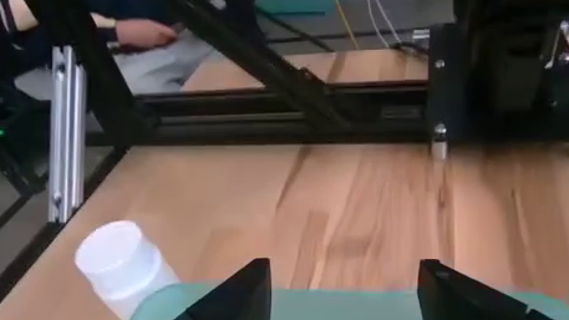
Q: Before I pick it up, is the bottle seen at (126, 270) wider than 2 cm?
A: Yep.
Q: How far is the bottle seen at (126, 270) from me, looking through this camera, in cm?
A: 20.8
